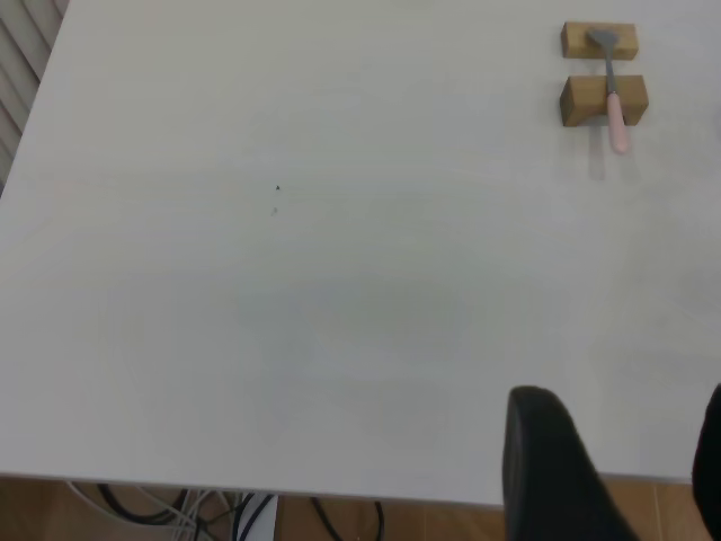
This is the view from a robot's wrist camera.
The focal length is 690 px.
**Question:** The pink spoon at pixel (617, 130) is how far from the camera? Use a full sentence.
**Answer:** The pink spoon at pixel (617, 130) is at a depth of 52 centimetres.

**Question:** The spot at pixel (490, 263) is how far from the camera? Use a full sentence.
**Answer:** The spot at pixel (490, 263) is at a depth of 53 centimetres.

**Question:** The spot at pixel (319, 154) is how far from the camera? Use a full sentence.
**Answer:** The spot at pixel (319, 154) is at a depth of 57 centimetres.

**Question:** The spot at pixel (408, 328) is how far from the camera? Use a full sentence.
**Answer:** The spot at pixel (408, 328) is at a depth of 51 centimetres.

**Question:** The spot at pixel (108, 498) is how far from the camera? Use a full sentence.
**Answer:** The spot at pixel (108, 498) is at a depth of 158 centimetres.

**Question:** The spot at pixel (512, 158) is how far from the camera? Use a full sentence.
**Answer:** The spot at pixel (512, 158) is at a depth of 57 centimetres.

